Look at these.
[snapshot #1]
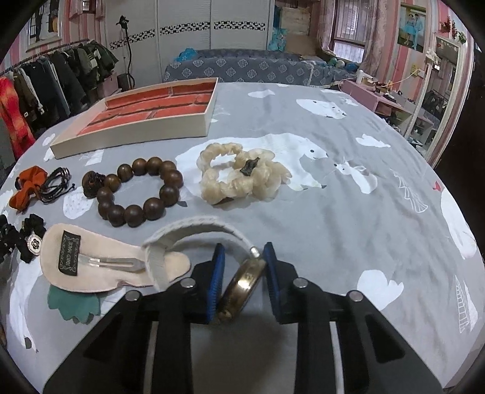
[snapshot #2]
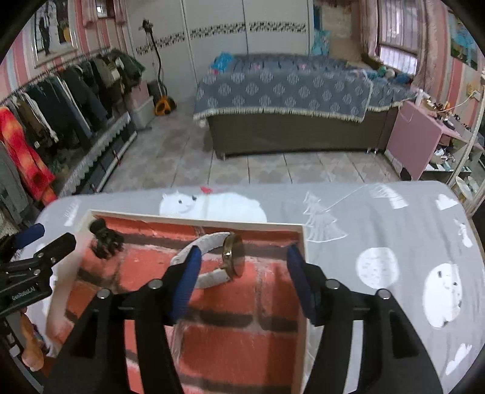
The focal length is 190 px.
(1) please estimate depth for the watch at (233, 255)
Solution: About 16.5 cm.
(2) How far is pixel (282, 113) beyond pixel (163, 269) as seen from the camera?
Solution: About 100.5 cm.
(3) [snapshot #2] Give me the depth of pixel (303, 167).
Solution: About 140.7 cm.
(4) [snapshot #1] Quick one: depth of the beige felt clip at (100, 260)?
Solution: About 10.1 cm.
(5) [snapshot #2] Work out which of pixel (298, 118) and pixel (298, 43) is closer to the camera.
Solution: Pixel (298, 118).
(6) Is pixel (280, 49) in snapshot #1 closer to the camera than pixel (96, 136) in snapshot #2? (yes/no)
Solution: No.
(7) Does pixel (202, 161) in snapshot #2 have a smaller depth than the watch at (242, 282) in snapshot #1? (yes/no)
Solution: No.
